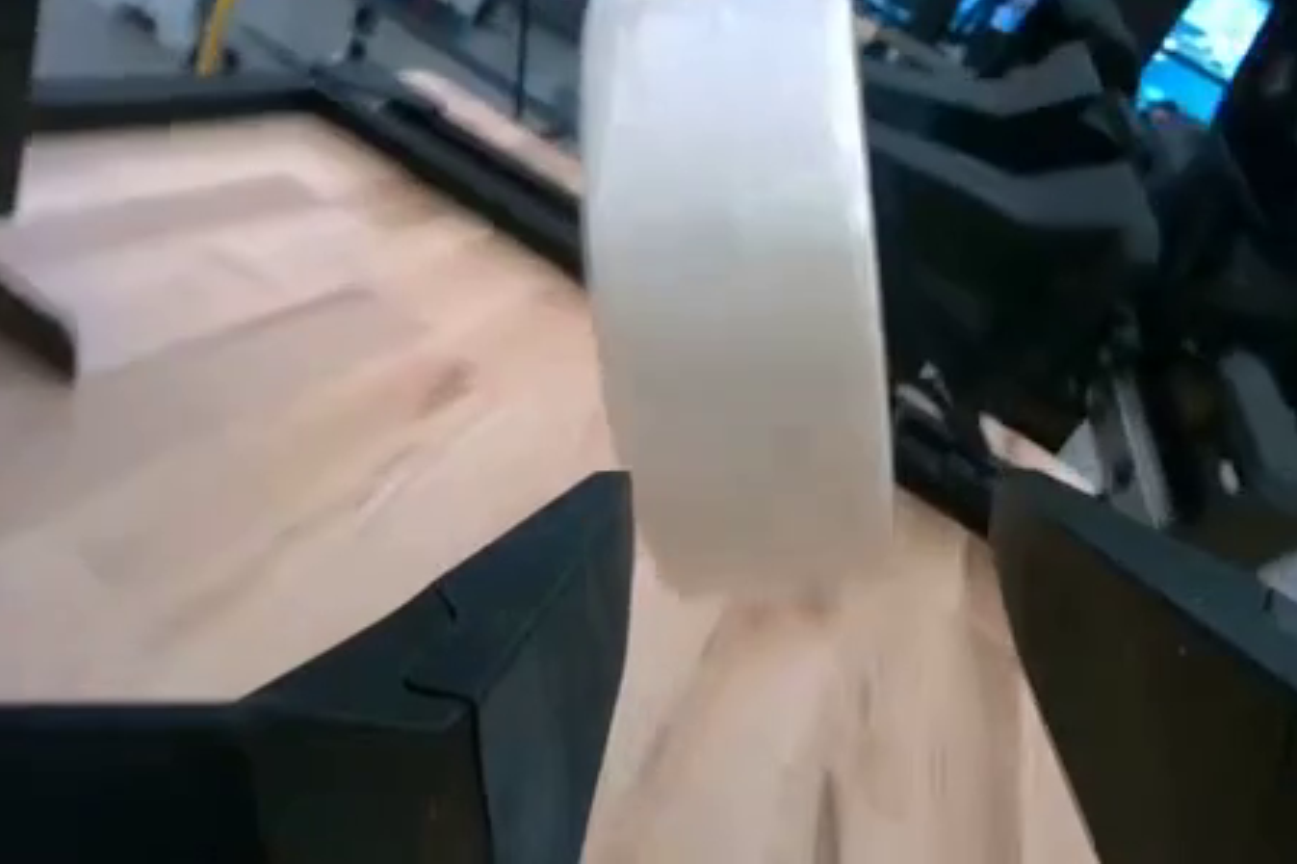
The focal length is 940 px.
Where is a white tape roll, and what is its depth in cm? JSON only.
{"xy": [729, 203], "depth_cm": 11.7}
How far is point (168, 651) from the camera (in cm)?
24.2
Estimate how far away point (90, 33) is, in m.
2.27
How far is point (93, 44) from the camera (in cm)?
221.4
